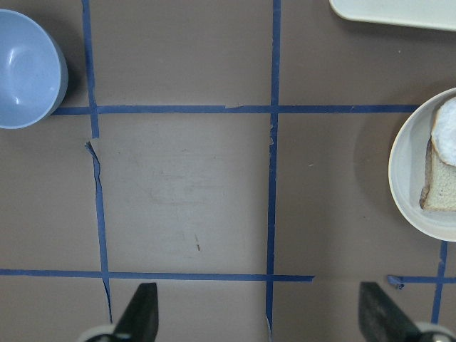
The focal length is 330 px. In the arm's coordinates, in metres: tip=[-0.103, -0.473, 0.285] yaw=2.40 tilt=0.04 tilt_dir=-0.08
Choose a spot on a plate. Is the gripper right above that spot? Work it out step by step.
Plate: at (406, 172)
Spot straight below the gripper: (247, 184)
Gap right in the image ≈ 0.208 m
Gap up in the image ≈ 0.014 m
Image right, in the arm's axes = (cos(yaw), sin(yaw)) = (cos(2.40), sin(2.40)) = (-0.737, 0.675)
Image up, in the arm's axes = (-sin(yaw), cos(yaw)) = (-0.675, -0.737)
Move = gap right × image right + gap up × image up = 0.208 × (-0.737, 0.675) + 0.014 × (-0.675, -0.737) = (-0.163, 0.130) m
Target = tip + move = (-0.103, -0.473) + (-0.163, 0.130) = (-0.266, -0.343) m
Distance to move = √((-0.163)² + 0.130²) = 0.208 m
Lined up (within 0.02 m)? 0.208 ≥ 0.02, so no
